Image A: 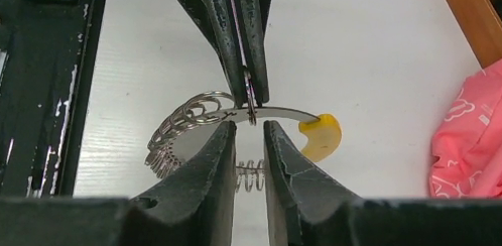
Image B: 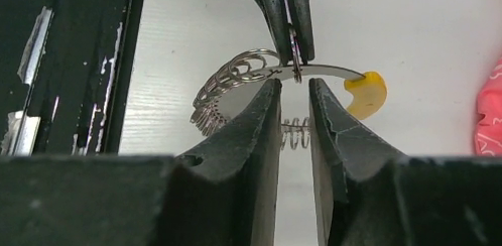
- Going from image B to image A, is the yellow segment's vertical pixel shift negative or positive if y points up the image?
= negative
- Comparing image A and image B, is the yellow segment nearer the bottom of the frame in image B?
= no
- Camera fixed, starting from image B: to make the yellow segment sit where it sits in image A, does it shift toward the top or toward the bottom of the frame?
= toward the bottom
